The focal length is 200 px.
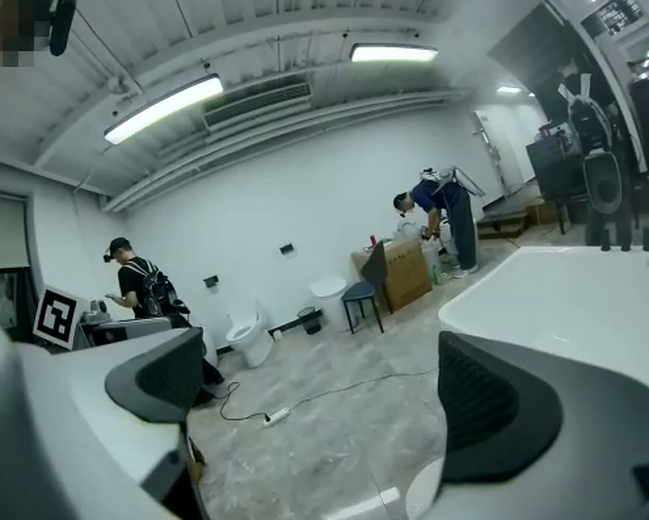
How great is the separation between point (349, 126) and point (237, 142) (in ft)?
5.46

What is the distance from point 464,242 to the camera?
6.172 ft

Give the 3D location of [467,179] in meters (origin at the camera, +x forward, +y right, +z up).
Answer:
(1.710, 1.503, 0.813)

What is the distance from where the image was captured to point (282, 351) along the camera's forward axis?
212.0 cm

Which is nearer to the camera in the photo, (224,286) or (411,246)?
(411,246)

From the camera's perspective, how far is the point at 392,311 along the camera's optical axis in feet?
6.66

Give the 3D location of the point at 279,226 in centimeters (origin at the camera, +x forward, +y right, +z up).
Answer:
(253.2, -58.5, 43.5)

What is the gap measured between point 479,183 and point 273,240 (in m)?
3.86

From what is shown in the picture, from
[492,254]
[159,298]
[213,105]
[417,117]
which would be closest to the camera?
[159,298]

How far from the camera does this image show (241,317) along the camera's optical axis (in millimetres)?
2205

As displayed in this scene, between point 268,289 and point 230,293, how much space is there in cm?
51.1

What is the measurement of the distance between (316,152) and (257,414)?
298.4 cm

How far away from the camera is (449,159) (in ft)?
9.58

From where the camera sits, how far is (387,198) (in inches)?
108.56

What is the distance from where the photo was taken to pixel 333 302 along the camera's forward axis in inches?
76.43

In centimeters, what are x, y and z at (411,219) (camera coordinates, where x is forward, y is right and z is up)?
(284.2, 132.2, 59.4)

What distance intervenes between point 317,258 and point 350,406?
182.1 cm

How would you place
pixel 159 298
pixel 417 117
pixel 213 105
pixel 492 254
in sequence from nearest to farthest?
pixel 159 298, pixel 213 105, pixel 492 254, pixel 417 117

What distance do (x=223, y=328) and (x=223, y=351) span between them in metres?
0.34

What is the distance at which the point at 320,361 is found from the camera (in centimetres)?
168.8

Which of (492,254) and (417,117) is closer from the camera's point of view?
(492,254)

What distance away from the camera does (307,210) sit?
2579 mm

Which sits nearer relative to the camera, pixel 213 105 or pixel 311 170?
pixel 213 105
